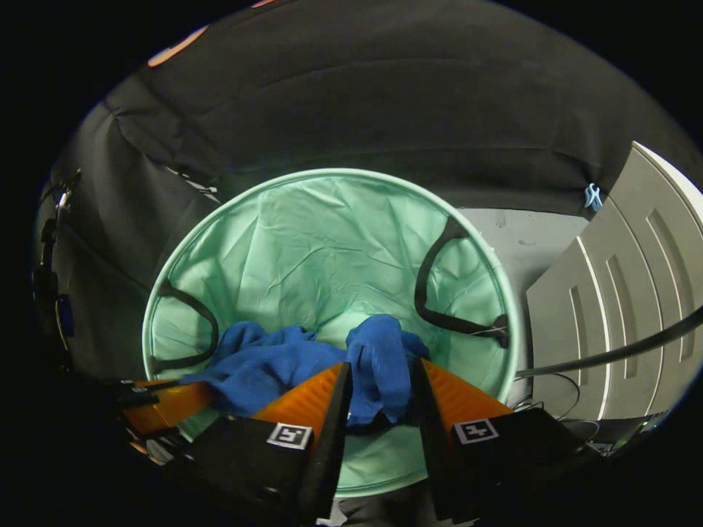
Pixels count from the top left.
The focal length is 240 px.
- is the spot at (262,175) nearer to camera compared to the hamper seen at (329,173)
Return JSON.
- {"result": false}
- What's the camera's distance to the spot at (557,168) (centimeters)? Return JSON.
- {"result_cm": 63.8}
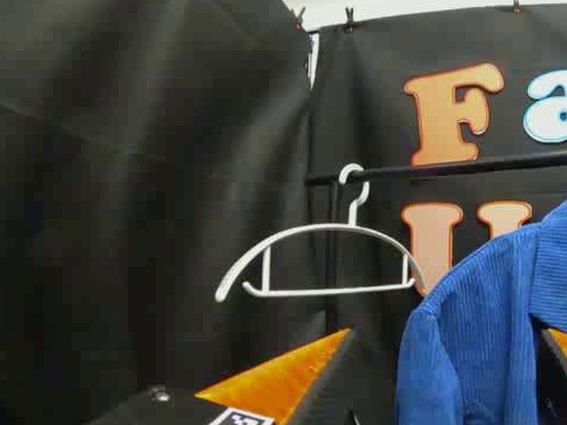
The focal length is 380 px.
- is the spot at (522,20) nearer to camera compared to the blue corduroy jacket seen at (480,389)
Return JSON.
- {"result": false}
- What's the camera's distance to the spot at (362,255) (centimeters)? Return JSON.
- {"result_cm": 101.8}
